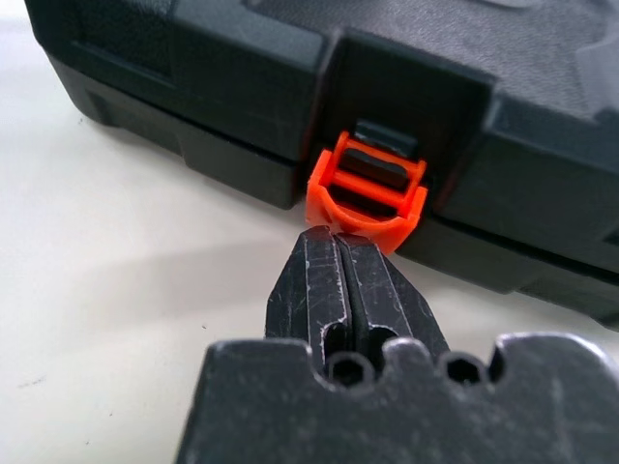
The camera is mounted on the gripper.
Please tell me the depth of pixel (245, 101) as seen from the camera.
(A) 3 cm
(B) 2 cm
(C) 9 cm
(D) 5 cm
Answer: C
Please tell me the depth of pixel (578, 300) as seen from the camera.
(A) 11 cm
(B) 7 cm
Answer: A
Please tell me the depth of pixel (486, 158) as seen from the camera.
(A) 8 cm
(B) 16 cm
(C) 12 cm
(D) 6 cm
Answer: A
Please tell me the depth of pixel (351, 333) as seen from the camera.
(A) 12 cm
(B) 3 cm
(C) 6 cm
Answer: C
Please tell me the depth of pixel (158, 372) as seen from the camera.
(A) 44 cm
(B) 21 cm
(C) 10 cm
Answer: C
